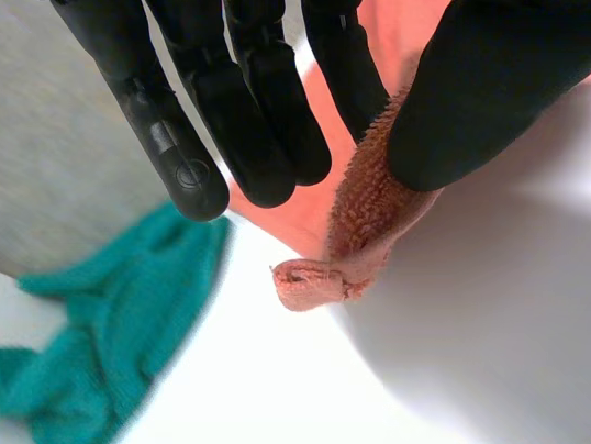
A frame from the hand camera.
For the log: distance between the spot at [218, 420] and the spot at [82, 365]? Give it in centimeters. It's about 15.4 centimeters.
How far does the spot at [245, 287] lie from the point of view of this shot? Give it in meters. Its depth is about 0.326 meters.
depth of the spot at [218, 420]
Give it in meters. Depth: 0.264 meters.
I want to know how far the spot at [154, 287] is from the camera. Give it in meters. 0.383 meters, roughly.
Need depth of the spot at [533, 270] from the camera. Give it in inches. The spot at [533, 270] sits about 5.9 inches away.
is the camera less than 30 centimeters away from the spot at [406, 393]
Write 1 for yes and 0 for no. 1
